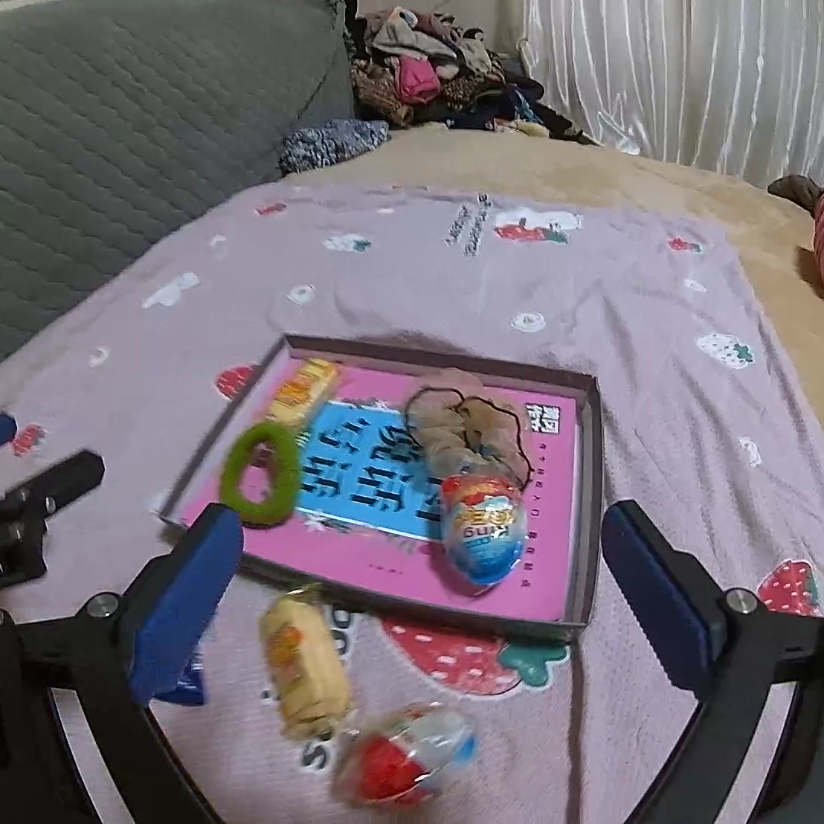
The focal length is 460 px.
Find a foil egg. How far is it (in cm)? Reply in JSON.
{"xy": [480, 531], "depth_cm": 25.9}
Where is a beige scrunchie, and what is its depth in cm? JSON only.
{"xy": [465, 427], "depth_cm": 33.5}
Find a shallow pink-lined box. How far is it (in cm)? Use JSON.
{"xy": [584, 505], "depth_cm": 31.2}
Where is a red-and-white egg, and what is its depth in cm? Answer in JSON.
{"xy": [407, 754], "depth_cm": 15.2}
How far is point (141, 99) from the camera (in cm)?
66.1
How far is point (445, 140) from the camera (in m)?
1.299
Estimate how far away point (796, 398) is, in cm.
37.5
